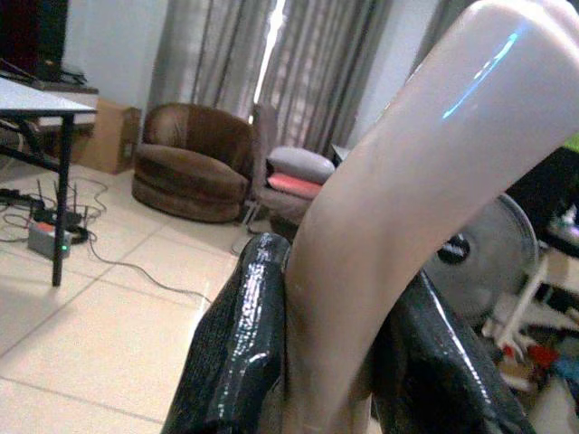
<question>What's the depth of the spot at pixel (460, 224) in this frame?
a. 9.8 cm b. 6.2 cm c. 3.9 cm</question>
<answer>b. 6.2 cm</answer>
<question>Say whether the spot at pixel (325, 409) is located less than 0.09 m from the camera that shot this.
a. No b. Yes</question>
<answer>b. Yes</answer>
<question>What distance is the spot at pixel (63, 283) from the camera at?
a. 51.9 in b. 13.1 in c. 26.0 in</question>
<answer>a. 51.9 in</answer>
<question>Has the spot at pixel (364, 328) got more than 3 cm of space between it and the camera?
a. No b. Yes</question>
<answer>b. Yes</answer>
